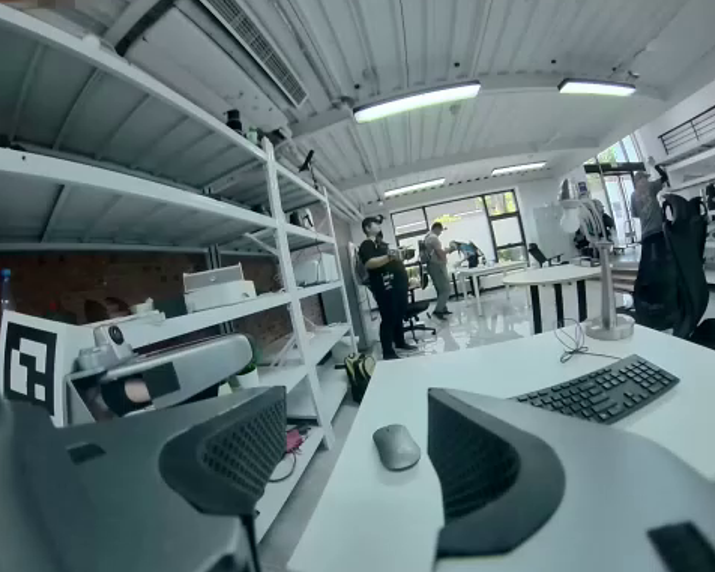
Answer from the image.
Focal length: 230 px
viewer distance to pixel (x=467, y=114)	2501 mm
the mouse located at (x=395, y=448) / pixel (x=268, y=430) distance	330 mm
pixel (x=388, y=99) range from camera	1714 mm
